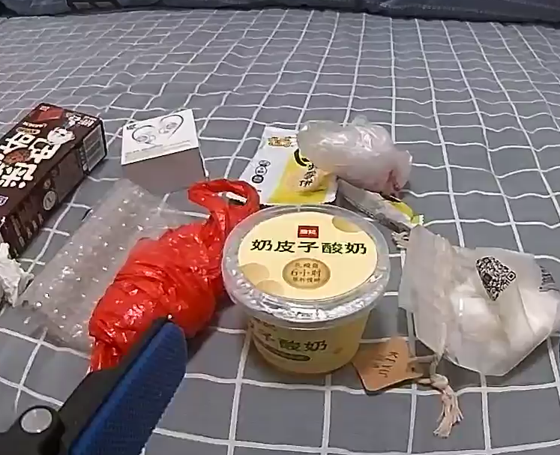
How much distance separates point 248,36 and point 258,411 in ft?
2.13

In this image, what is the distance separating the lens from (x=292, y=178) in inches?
15.44

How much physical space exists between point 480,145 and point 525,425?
0.973ft

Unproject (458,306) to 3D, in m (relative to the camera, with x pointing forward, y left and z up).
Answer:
(0.256, -0.104, -0.048)

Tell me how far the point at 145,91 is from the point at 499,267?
49.2cm

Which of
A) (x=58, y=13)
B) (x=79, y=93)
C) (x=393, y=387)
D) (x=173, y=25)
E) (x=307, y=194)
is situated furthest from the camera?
(x=58, y=13)

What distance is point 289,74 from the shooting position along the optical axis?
0.59 meters

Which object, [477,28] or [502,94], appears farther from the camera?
[477,28]

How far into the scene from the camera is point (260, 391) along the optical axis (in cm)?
24.7

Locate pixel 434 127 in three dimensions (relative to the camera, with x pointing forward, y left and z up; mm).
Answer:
(460, -162, 106)

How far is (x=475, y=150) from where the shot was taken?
421 mm

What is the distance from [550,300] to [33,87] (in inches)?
29.02

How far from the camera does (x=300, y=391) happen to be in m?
0.24

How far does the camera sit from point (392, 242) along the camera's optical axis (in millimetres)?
337

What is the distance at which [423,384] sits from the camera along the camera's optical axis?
0.24 metres

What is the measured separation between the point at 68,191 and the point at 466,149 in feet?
1.28

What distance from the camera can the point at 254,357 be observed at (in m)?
0.27

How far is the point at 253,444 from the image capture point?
0.739ft

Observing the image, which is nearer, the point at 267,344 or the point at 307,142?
the point at 267,344

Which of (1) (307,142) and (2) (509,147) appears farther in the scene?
(2) (509,147)

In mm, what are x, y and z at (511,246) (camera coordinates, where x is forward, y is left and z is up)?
(324, -177, -16)

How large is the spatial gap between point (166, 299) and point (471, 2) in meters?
0.79

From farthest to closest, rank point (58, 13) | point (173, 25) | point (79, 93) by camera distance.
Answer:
point (58, 13) → point (173, 25) → point (79, 93)
